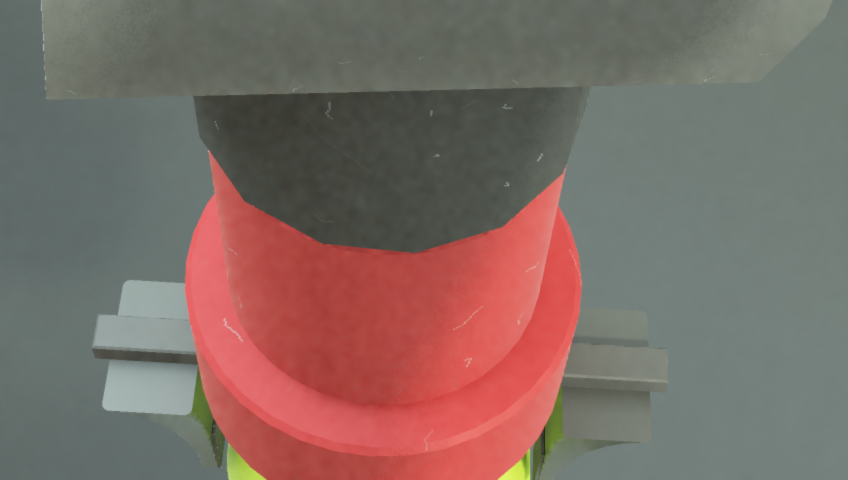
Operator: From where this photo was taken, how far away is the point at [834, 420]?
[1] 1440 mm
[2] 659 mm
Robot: 2
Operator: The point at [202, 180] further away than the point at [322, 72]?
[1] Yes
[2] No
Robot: 1
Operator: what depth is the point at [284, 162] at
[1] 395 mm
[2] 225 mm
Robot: 2
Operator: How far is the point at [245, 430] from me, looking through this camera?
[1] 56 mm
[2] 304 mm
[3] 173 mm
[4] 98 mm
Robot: 2
